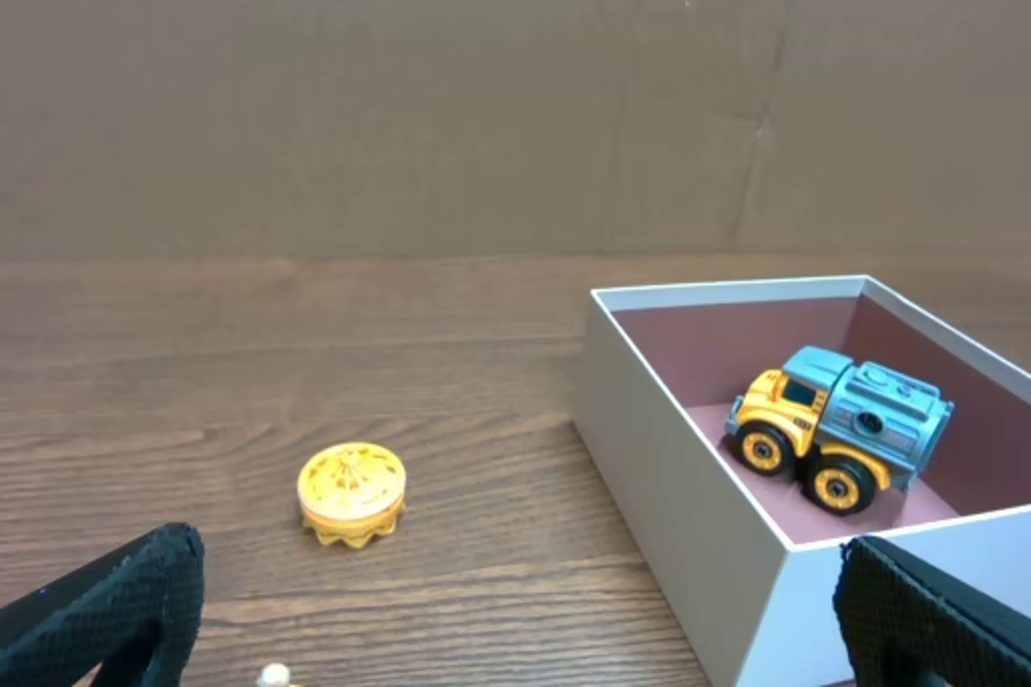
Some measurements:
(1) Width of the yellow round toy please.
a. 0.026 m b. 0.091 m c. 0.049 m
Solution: c
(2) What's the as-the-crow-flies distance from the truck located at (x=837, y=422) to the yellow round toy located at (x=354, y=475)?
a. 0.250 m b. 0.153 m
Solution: a
